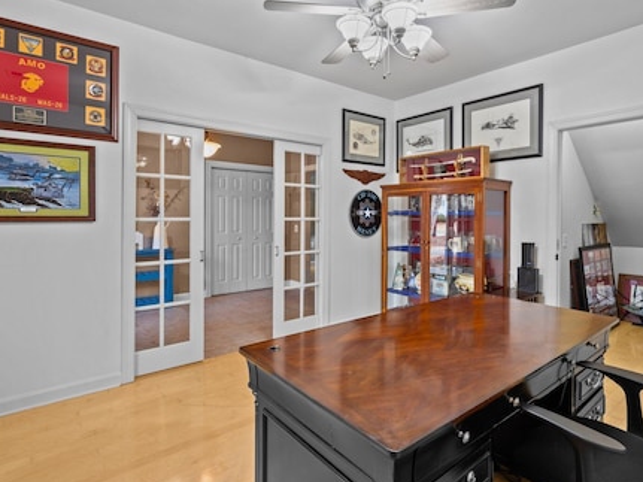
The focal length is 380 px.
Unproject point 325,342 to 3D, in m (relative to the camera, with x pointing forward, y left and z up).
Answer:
(1.49, -0.02, -0.38)

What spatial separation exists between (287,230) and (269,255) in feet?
9.64

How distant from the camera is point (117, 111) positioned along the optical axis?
2.76 m

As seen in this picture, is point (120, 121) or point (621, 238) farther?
point (621, 238)

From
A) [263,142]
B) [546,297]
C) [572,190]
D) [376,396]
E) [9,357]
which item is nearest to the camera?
[376,396]

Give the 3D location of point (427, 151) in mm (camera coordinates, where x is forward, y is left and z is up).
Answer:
(4151, -1177, 994)

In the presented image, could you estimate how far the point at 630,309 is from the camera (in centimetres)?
424

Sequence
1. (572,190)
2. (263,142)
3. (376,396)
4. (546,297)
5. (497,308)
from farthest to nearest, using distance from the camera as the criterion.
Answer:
(263,142) > (572,190) > (546,297) > (497,308) > (376,396)

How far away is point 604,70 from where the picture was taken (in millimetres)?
2793

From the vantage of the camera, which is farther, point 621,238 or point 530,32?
point 621,238

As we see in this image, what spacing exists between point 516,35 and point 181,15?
2.45 meters

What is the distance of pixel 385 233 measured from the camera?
4.13 m

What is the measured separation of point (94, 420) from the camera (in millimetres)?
2441

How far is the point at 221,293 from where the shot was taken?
20.2ft

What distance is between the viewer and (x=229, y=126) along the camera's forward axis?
327 cm

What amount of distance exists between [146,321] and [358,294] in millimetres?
2184

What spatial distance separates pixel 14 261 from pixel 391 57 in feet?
10.4

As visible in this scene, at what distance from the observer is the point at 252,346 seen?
56.8 inches

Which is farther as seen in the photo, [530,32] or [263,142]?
[263,142]

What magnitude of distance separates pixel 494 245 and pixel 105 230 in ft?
10.5

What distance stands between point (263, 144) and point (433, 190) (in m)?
3.51

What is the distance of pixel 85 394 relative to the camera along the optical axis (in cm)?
275

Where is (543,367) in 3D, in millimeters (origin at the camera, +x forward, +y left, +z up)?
(1278, -745, -419)
